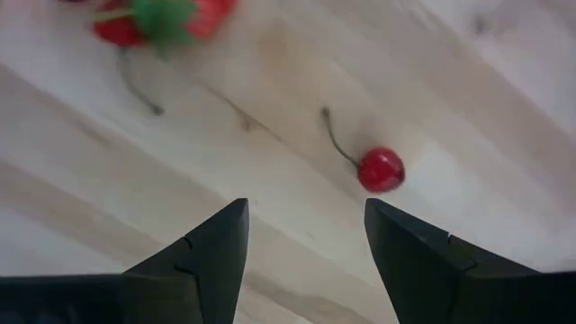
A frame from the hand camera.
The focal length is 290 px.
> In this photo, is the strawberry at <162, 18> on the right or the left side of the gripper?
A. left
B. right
A. left
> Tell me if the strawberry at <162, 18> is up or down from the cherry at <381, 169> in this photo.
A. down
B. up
B. up
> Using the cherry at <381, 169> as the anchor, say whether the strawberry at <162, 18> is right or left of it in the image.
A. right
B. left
B. left
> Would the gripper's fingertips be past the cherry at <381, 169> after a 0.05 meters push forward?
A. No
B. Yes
B. Yes
